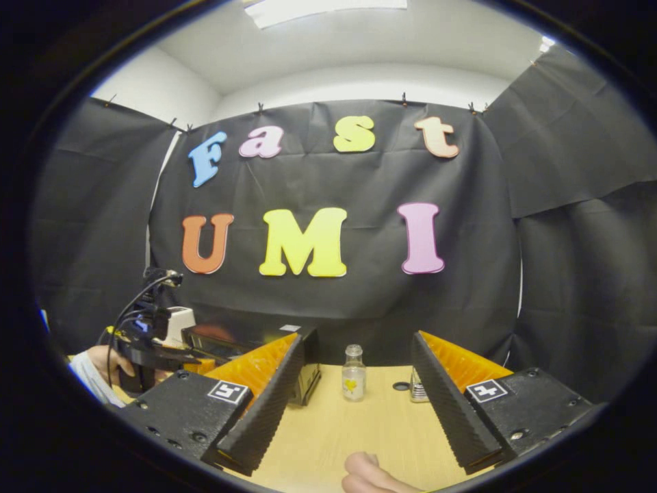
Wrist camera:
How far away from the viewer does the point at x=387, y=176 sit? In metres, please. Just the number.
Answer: 0.847
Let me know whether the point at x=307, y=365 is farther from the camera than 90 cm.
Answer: no
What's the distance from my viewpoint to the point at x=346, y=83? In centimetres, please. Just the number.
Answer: 122.9
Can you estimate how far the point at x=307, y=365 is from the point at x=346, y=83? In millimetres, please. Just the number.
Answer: 1897
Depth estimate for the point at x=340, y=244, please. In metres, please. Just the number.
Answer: 0.833
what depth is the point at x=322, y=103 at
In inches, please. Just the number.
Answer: 38.8
